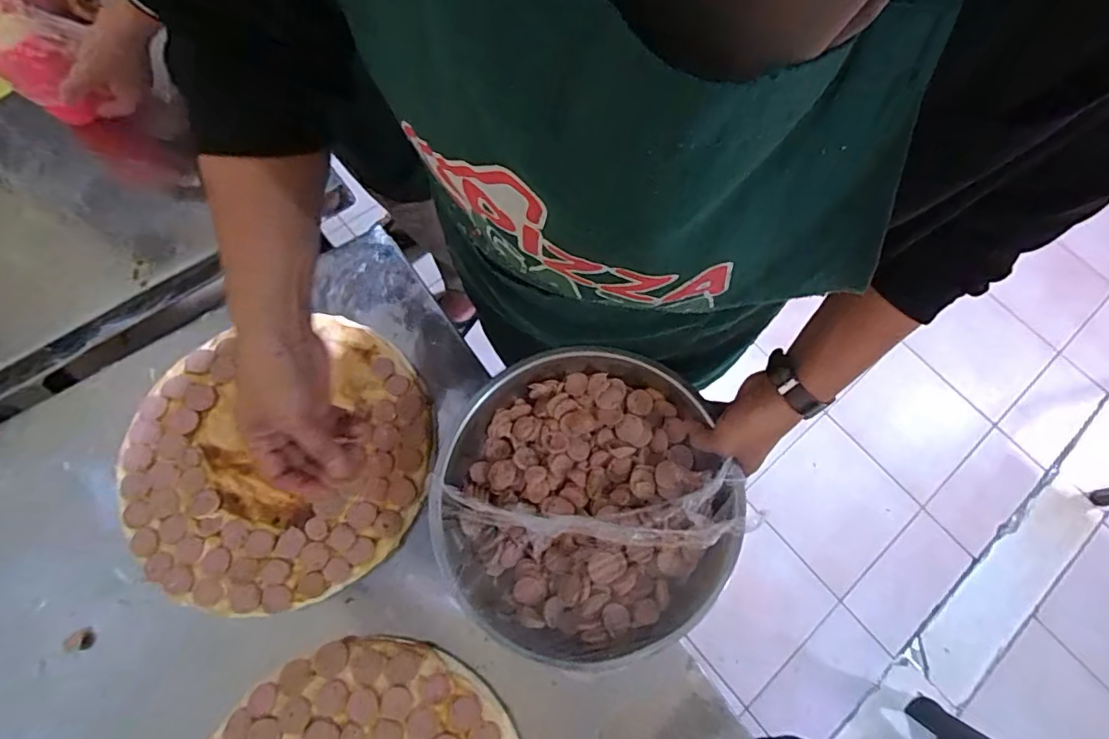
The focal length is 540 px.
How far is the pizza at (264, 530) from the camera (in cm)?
51.7
